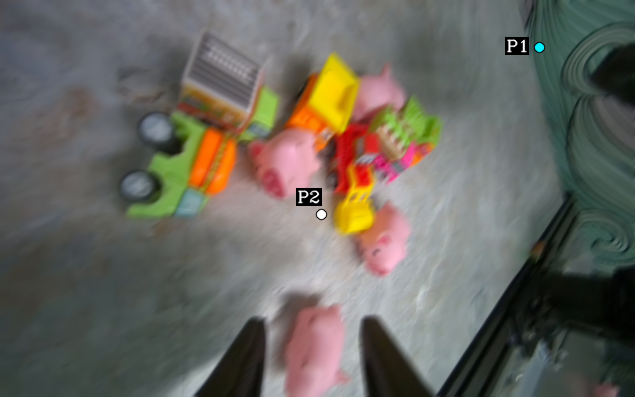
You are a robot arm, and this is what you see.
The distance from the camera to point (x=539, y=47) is 46.0 centimeters.
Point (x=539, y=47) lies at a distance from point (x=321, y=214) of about 63.3 centimeters.
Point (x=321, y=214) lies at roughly 16.1 centimeters from the camera.
